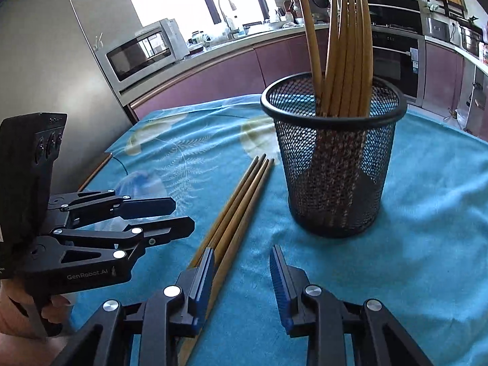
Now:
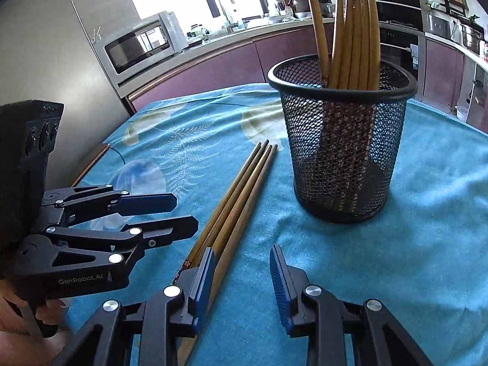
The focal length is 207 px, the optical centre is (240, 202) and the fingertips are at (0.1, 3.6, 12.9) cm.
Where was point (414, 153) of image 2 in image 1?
[408, 164]
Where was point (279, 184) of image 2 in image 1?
[275, 199]
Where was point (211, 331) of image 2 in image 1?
[210, 336]
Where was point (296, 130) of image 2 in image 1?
[289, 151]
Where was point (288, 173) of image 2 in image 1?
[283, 187]
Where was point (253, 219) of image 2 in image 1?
[249, 232]
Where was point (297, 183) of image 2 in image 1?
[291, 200]
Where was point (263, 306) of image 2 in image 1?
[258, 314]
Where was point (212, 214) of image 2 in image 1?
[211, 227]
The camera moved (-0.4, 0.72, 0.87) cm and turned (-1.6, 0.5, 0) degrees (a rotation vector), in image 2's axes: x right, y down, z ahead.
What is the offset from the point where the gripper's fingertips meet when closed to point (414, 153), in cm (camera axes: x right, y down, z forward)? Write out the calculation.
In image 1: (408, 164)
Lens distortion: too large to triangulate
Depth ≈ 14.9 cm
Right of the camera ≈ 17.5 cm
Down from the camera ≈ -5.0 cm
From the fingertips = (right, down, depth) − fingertips = (17.5, -5.0, 14.9) − (0.1, 3.6, 12.9) = (17.4, -8.6, 2.0) cm
Between the fingers? no
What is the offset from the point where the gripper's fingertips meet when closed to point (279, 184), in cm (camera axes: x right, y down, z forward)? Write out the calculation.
In image 1: (275, 199)
Lens distortion: small
Without the rotation = (275, 199) rotated by (1.6, -0.5, 0) degrees = (273, 193)
Parallax in y = 193 − 184 = 9 px, too small to triangulate
Depth ≈ 17.6 cm
Right of the camera = (x − centre x) × depth / focal length = (279 − 240) × 17.6 / 207 = 3.3 cm
Down from the camera = (y − centre y) × depth / focal length = (184 − 202) × 17.6 / 207 = -1.5 cm
From the fingertips = (right, down, depth) − fingertips = (3.3, -1.5, 17.6) − (0.1, 3.6, 12.9) = (3.2, -5.1, 4.7) cm
Between the fingers? no
